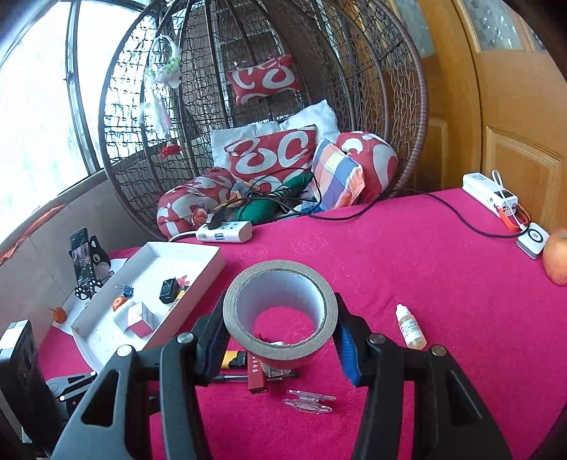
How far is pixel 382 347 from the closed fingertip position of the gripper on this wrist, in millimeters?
71

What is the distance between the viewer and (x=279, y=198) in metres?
0.625

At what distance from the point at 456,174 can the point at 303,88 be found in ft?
2.421

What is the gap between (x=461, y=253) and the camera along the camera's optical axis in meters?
0.254

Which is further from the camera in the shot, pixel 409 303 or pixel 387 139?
pixel 387 139

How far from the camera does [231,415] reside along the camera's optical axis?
169mm

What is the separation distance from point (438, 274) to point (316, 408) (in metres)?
0.234

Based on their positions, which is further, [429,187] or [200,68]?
[200,68]

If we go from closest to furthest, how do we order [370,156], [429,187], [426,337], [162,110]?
[426,337] < [370,156] < [162,110] < [429,187]

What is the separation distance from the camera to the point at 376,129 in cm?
62.5

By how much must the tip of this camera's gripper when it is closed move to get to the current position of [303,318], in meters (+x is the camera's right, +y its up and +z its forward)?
(0.027, -0.065, 0.132)

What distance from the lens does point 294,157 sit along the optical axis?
2.646ft

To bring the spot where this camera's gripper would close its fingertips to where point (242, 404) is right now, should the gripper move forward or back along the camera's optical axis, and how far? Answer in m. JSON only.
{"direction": "forward", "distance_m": 0.049}

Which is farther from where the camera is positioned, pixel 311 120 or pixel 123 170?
pixel 311 120

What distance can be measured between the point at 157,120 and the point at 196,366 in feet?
2.459

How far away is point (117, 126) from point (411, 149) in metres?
0.910

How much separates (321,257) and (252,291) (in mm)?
258

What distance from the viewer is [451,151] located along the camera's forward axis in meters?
0.442

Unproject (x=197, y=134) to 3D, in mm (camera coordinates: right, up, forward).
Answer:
(-391, 484, 880)

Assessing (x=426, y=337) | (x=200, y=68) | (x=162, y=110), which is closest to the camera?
(x=426, y=337)

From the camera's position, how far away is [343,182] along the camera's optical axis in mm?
457

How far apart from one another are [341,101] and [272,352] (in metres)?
0.946

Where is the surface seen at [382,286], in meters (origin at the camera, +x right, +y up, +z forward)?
(0.136, -0.064, 0.265)

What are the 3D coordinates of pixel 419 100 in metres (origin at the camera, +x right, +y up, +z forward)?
(0.331, 0.332, 0.365)

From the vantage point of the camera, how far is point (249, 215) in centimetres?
57.2

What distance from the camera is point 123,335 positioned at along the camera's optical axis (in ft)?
0.924

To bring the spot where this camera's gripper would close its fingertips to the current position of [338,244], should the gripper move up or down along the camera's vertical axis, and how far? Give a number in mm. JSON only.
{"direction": "up", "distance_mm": 26}
